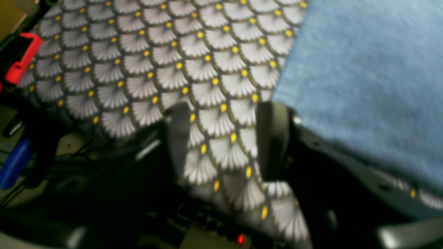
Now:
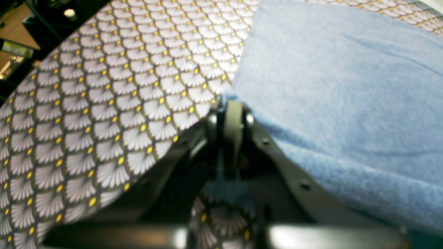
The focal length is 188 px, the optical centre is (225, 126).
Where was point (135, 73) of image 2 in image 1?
out of view
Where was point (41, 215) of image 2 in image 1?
[178, 15]
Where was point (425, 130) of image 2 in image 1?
out of view
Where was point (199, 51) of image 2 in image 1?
out of view
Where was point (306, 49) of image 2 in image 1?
out of view
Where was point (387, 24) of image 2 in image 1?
out of view
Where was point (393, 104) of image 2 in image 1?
out of view
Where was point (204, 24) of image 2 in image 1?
out of view
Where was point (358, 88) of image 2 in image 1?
out of view
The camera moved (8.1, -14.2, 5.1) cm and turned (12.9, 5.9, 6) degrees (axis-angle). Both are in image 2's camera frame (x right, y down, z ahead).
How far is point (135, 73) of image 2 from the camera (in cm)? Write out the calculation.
Match in image 1: out of view, so can't triangulate
Depth ≈ 25.3 cm
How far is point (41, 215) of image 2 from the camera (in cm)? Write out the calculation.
Match in image 1: (178, 15)
Lens distortion: small
Without the rotation = (178, 15) rotated by (-12.9, -5.9, -6) degrees = (154, 69)
Parallax in y = 69 − 215 = -146 px
Pixels from centre = 69 − 126 = -57 px
Depth = (focal length × move down − pixels from centre × move ahead) / parallax = (188 × (-14.2) − (-57) × 5.1) / (-146) = (-2669.6 − (-290.7)) / (-146) = -2378.9 / (-146) = 16.3 cm
